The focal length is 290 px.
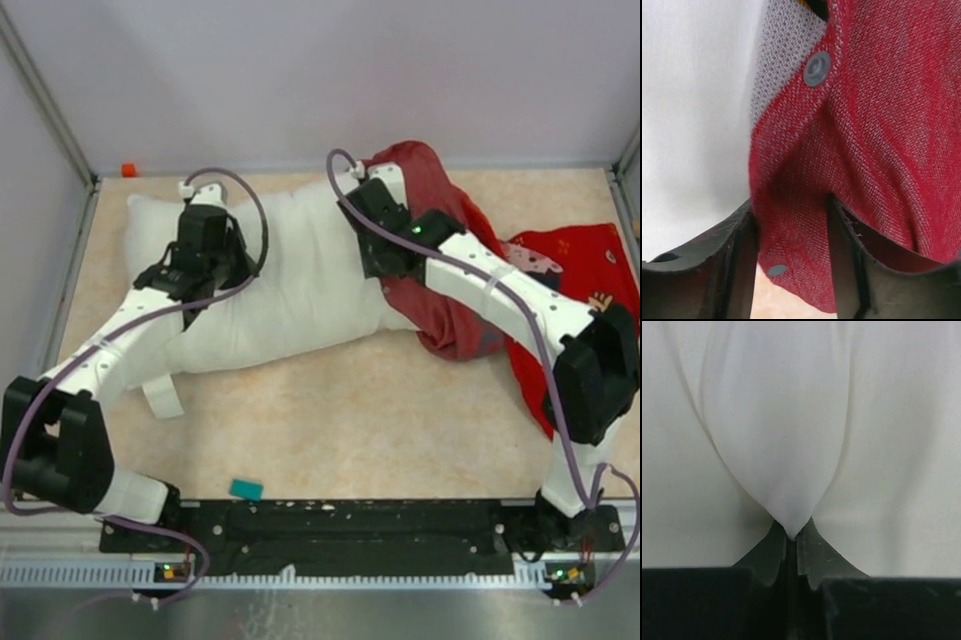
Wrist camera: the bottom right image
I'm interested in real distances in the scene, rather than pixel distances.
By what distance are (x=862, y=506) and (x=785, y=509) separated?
0.139ft

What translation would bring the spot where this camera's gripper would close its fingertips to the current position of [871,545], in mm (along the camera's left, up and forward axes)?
(-43, -17, 11)

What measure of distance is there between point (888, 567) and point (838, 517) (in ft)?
0.129

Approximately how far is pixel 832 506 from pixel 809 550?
6.8cm

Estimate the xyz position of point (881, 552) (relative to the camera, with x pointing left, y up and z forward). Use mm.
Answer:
(-44, -40, 160)

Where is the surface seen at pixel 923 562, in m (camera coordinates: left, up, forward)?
(-0.068, -0.046, 0.162)

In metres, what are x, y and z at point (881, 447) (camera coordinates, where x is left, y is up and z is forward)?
(-0.041, 0.017, 0.149)

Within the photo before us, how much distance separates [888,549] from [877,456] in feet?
0.172

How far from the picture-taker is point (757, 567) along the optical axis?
0.079 metres

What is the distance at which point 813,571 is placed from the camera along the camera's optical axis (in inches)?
2.97

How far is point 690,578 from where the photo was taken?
0.111 ft

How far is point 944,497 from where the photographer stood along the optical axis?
0.521 ft

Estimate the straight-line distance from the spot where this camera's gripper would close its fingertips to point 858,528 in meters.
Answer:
0.037

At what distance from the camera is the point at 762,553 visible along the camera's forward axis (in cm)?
8.9

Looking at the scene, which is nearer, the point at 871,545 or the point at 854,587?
the point at 854,587

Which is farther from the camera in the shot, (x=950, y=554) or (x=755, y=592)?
(x=950, y=554)

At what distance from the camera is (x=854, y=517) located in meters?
0.159

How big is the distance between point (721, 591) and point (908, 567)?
0.150m

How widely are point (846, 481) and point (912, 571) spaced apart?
6.4cm

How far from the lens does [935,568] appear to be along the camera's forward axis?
0.163 m

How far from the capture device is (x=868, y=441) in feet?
0.486

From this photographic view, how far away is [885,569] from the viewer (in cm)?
16.1

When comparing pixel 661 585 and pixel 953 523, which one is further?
pixel 953 523

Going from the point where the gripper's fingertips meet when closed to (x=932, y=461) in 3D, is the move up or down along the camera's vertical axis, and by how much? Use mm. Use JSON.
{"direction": "up", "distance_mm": 29}
